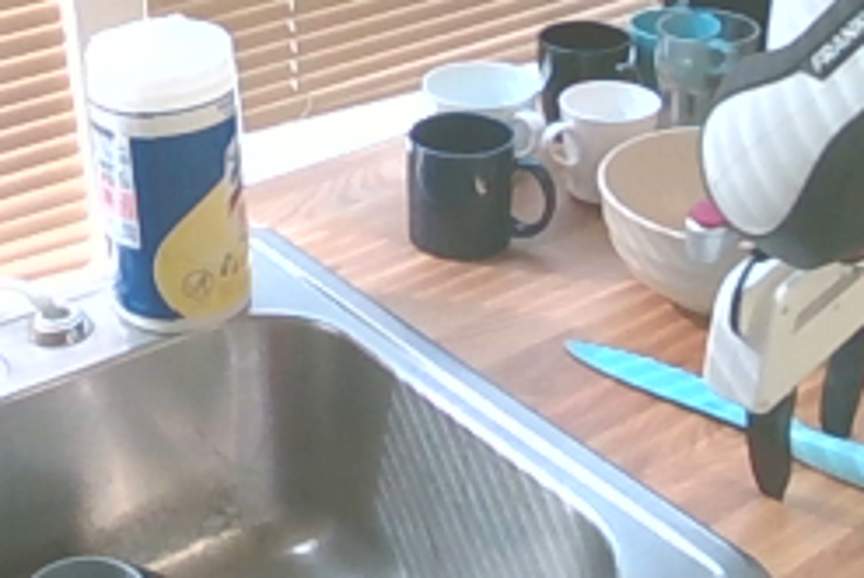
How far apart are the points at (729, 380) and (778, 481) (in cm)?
10.9
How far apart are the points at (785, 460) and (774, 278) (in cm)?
13.8
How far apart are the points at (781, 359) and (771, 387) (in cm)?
1.6
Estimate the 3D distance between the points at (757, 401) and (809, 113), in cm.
21.5
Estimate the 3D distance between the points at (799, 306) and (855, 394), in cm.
15.1
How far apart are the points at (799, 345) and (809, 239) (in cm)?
16.9
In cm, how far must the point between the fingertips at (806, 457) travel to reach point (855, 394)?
4.9
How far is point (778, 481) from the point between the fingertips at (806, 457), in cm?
5.4
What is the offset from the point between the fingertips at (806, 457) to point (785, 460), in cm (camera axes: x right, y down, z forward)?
-3.2, -1.0, -4.9
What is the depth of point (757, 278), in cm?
72.8
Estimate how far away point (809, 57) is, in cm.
58.5
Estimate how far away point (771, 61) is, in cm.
61.5
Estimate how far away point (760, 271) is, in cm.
72.9
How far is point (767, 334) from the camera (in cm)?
72.3
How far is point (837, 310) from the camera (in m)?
0.78
